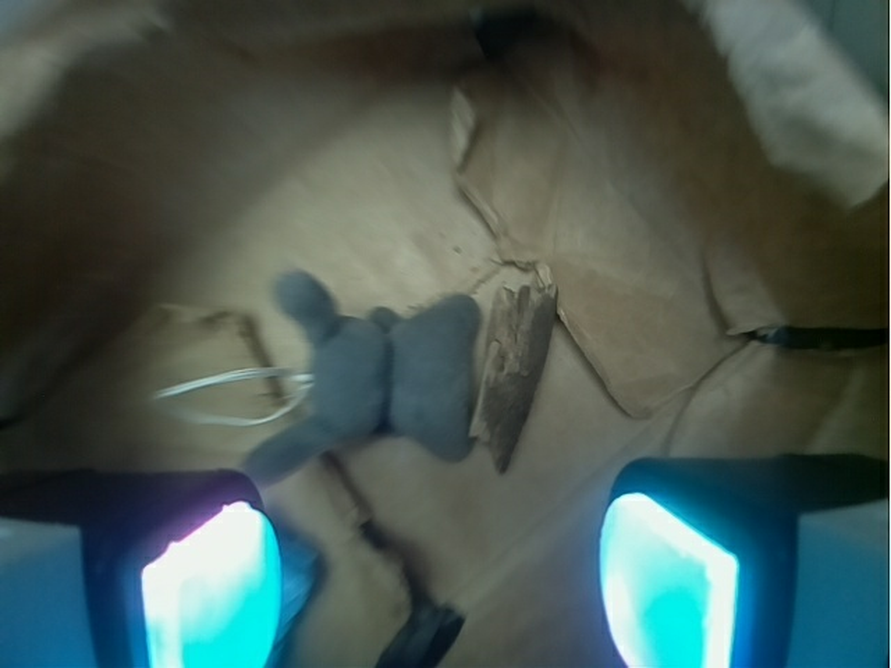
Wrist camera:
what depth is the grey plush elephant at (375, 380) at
14.4 centimetres

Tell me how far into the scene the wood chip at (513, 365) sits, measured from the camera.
16.4 centimetres

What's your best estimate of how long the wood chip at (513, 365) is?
7.6 centimetres

